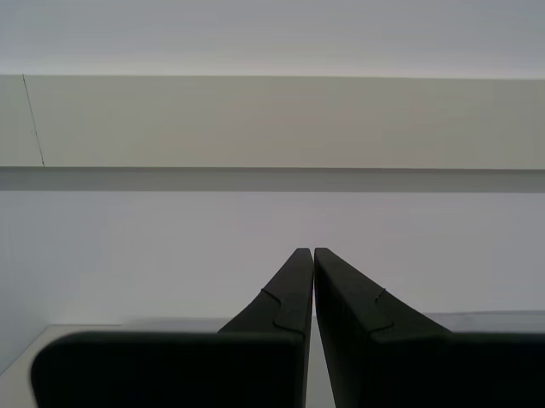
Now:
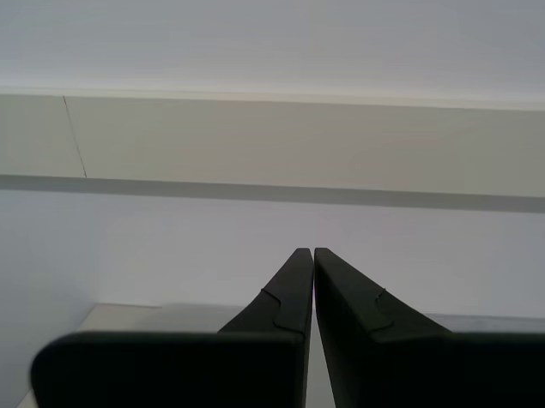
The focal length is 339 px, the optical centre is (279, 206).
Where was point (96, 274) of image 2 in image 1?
[53, 289]
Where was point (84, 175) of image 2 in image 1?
[42, 164]
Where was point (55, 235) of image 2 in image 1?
[7, 243]
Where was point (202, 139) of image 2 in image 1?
[170, 119]
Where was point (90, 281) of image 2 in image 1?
[45, 298]
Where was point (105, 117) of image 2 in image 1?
[68, 98]
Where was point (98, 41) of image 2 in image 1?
[64, 25]
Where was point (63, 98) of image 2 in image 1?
[23, 78]
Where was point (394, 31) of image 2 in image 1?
[357, 12]
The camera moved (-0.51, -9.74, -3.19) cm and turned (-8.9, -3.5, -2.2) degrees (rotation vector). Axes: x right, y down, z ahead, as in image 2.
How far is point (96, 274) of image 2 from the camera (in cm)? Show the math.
Match in image 1: (53, 289)
Lens distortion: small
With the camera's turn undone = (53, 289) rotated by (8.9, 3.5, 2.2) degrees = (85, 225)
Parallax in y = 225 - 274 = -49 px
Pixels from centre = 225 - 206 = 19 px
Depth = (focal length × move down - pixels from centre × move ahead) / parallax = (339 × (-9.74) - 19 × (-3.19)) / (-49) = (-3301.86 - (-60.61)) / (-49) = -3241.25 / (-49) = 66.1 cm
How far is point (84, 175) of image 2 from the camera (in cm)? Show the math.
Match in image 1: (42, 164)
Lens distortion: small
With the camera's turn undone = (42, 164) rotated by (8.9, 3.5, 2.2) degrees = (67, 103)
Parallax in y = 103 - 175 = -72 px
Pixels from centre = 103 - 206 = -103 px
Depth = (focal length × move down - pixels from centre × move ahead) / parallax = (339 × (-9.74) - (-103) × (-3.19)) / (-72) = (-3301.86 - 328.57) / (-72) = -3630.43 / (-72) = 50.4 cm
